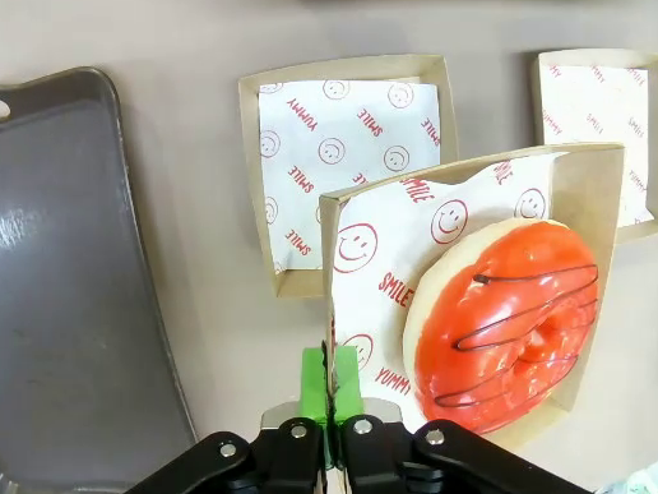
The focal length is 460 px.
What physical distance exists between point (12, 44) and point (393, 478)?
380 mm

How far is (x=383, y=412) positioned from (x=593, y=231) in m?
0.129

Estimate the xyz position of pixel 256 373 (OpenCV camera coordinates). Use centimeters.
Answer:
(-5.6, 9.8, 34.8)

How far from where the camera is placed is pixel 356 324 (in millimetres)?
156

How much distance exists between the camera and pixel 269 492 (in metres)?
0.082

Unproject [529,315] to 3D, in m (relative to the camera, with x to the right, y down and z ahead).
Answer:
(0.073, 0.025, 0.156)

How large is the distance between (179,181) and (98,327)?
13.4cm

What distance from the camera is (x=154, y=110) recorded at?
0.969ft

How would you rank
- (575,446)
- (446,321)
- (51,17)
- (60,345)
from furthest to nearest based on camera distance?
(575,446) > (60,345) > (51,17) > (446,321)

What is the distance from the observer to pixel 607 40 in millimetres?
295

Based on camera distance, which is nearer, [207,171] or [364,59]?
[364,59]

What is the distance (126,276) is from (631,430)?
51.6 centimetres

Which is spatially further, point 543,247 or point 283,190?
point 283,190

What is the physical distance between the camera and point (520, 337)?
6.26 inches

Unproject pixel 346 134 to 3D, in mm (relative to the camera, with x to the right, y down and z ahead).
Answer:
(11, -75, 304)

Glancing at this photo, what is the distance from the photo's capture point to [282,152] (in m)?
0.306

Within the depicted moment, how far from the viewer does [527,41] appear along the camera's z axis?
294mm

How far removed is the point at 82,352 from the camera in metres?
0.333

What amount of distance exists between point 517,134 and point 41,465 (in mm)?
525

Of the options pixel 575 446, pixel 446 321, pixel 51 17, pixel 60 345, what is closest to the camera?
pixel 446 321

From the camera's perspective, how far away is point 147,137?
300 mm

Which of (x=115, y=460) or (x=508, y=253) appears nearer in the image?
(x=508, y=253)

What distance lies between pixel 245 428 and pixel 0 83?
34.4 cm
